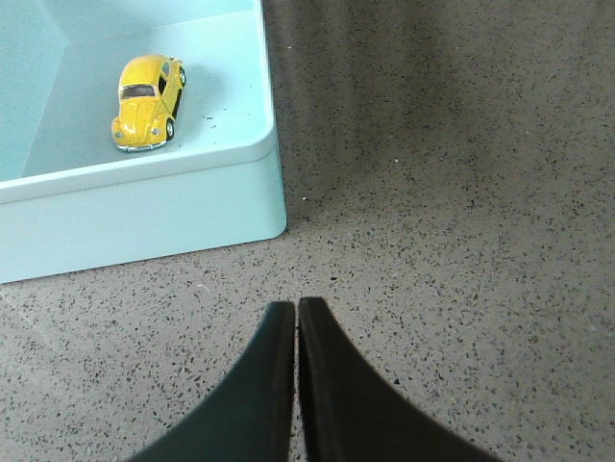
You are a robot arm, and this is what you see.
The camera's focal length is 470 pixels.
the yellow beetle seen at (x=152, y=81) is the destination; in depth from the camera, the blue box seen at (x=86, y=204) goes farther
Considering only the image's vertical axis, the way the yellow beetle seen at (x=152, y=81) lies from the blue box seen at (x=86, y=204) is up.
